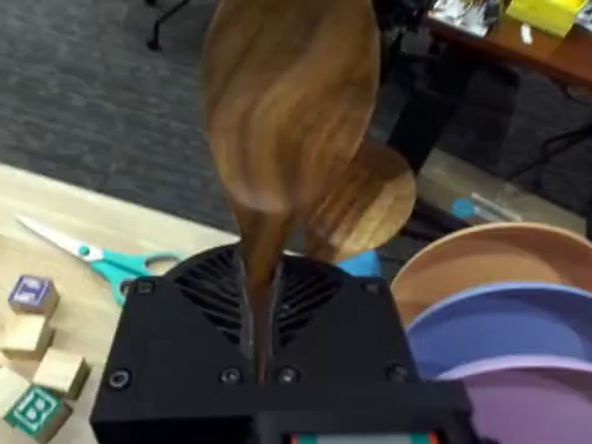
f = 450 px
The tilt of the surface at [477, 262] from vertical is 27°.
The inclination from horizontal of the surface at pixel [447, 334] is 57°.
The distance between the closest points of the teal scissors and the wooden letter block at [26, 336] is 6 centimetres.
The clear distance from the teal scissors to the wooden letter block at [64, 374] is 7 centimetres.
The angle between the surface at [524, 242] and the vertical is 4°.
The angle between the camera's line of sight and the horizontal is 49°.
